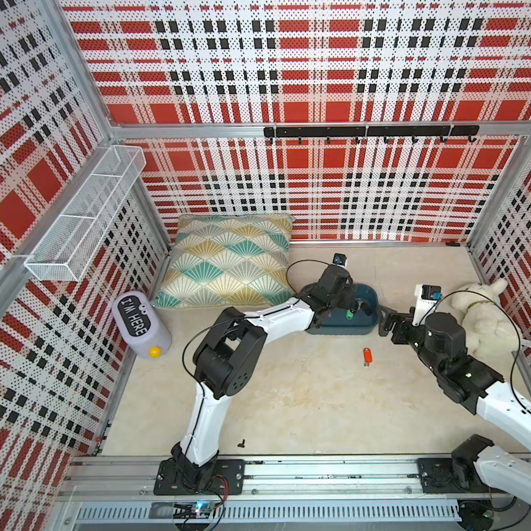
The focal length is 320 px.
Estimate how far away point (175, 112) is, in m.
0.891
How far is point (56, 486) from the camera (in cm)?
73.1
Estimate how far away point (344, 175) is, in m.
1.069
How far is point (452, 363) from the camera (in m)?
0.601
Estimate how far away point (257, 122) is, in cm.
92.1
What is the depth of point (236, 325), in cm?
58.9
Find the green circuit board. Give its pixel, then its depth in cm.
(196, 509), 70.3 cm
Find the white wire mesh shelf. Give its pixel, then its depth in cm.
(64, 248), 70.3 cm
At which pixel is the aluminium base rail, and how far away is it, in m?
(376, 491), 0.740 m
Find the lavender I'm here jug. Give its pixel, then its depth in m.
(145, 332), 0.876 m
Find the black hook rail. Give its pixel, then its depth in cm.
(443, 131), 90.1 cm
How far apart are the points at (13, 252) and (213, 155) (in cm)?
56.8
